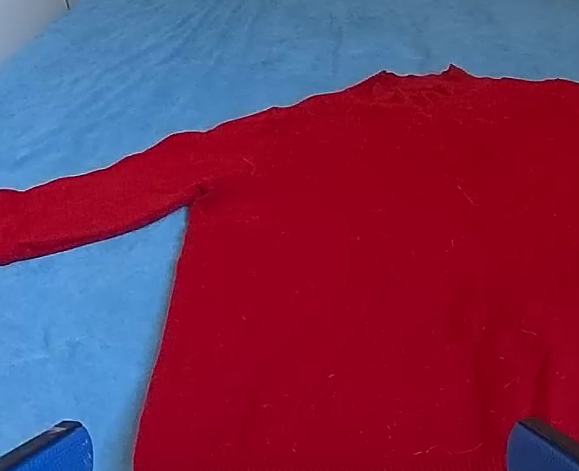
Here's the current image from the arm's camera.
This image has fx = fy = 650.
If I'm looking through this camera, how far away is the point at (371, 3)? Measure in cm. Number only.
99.7
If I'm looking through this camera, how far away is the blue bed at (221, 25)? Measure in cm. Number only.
99.8
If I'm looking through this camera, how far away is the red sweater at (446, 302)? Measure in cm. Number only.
42.5
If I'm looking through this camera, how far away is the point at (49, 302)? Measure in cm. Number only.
48.8
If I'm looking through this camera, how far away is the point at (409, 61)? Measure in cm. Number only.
78.0
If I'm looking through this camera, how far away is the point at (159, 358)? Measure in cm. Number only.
42.1
